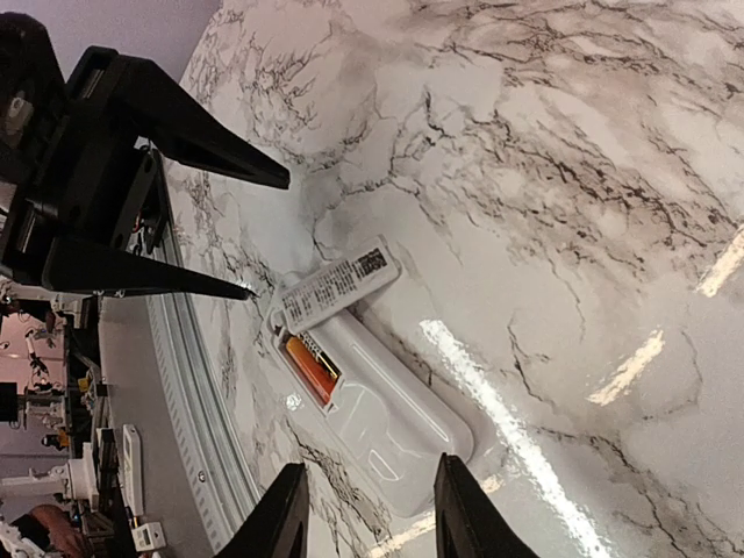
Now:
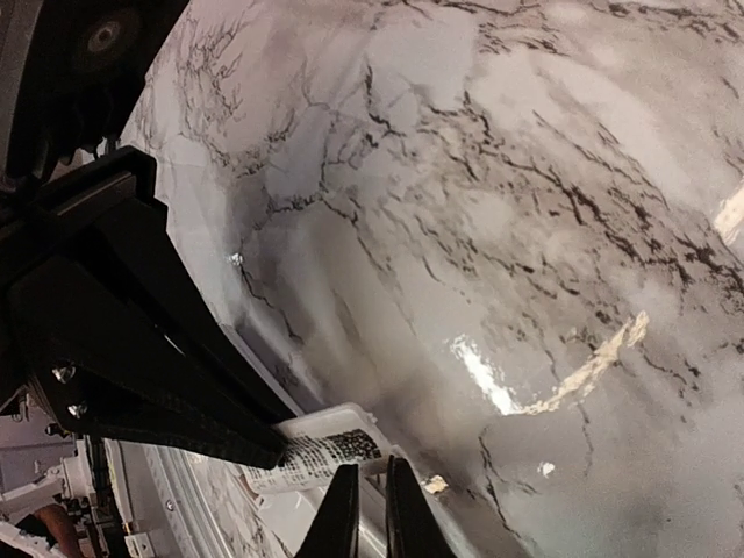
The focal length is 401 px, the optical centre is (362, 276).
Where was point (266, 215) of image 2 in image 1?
[340, 197]
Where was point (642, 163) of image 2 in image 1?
[600, 146]
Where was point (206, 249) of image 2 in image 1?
[276, 230]
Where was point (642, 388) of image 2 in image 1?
[610, 274]
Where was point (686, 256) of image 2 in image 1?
[628, 194]
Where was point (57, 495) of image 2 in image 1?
[58, 494]
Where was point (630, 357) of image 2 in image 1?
[600, 256]
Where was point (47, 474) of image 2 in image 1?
[50, 473]
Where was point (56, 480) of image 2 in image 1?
[59, 479]
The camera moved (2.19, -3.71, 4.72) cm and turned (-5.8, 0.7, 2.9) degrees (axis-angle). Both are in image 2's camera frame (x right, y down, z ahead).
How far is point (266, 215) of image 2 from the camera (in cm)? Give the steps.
In image 1: (340, 197)
Lens distortion: small
With the camera's turn undone = (340, 197) rotated by (5.8, -0.7, -2.9) degrees = (329, 155)
Parallax in x = 329 - 266 = 63 px
Pixels from centre = 329 - 362 = -33 px
Depth = (focal length * move right - pixels from centre * move ahead) / parallax = (401 * 2.19 - (-33) * 4.72) / 63 = (878.19 - (-155.76)) / 63 = 1033.95 / 63 = 16.4 cm
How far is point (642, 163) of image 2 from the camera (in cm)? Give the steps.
In image 1: (600, 146)
Lens distortion: too large to triangulate
Estimated depth: about 6.3 cm
